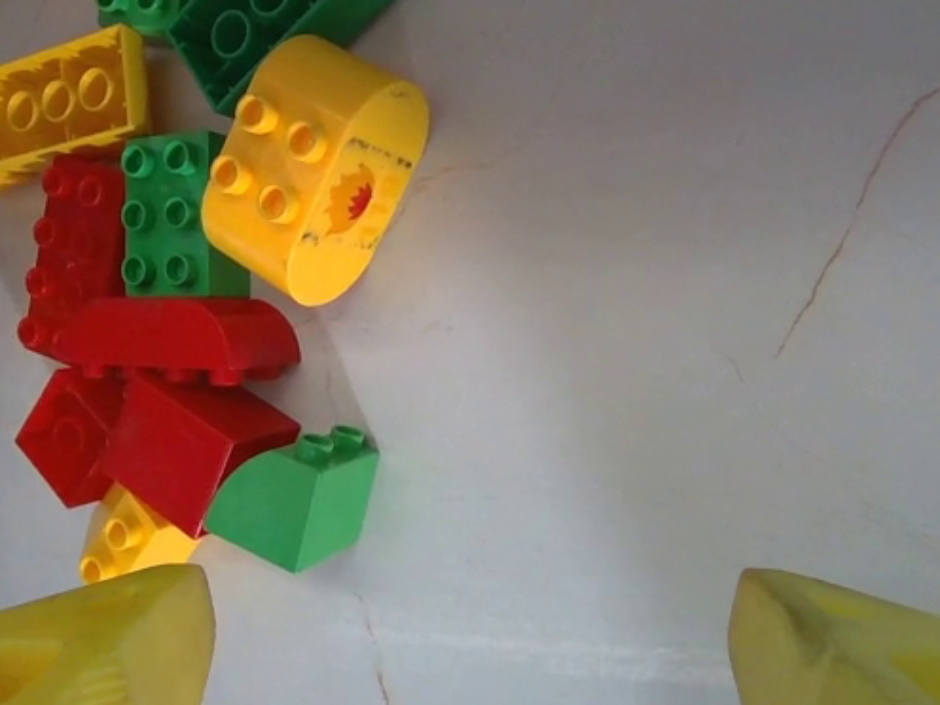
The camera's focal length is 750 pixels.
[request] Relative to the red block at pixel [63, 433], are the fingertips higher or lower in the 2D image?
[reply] lower
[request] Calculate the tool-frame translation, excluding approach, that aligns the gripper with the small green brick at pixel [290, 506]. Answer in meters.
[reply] 0.046m left, 0.051m down
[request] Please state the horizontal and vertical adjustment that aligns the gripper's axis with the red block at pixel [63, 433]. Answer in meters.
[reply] 0.127m left, 0.058m down
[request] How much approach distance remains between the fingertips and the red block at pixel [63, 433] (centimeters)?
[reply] 12.3cm
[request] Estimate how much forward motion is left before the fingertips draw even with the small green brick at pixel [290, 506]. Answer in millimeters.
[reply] 80mm
